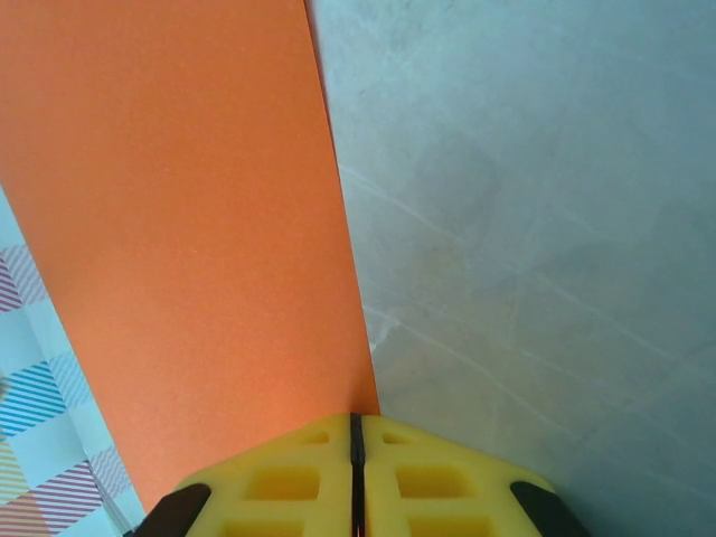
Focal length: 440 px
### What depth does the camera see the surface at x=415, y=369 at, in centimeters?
7.5 cm

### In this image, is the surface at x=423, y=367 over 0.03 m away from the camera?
yes

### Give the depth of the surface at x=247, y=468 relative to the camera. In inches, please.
2.6 in

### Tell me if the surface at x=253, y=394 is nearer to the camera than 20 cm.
yes

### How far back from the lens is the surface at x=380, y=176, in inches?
2.6 in

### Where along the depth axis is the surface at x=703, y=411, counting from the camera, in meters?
0.045 m

